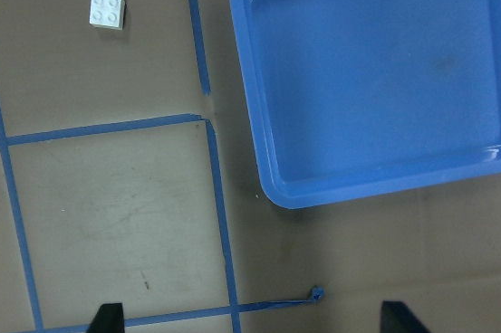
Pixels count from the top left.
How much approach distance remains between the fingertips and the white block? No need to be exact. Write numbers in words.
thirty-one centimetres
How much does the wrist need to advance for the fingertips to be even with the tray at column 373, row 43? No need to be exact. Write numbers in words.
thirty-four centimetres
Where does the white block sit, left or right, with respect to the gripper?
left
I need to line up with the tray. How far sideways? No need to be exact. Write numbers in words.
sixteen centimetres to the right
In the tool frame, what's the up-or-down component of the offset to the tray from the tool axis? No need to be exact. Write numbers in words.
fifteen centimetres up
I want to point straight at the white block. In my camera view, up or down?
up
